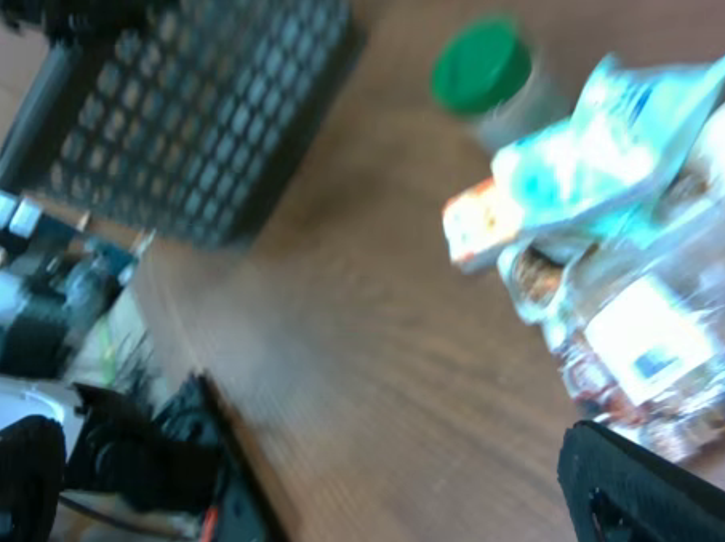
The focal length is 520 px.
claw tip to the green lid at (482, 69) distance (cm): 30
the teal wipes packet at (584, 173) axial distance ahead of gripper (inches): 7
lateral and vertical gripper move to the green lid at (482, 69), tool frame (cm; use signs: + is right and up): 10, 4
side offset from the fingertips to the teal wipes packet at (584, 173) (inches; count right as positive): 5
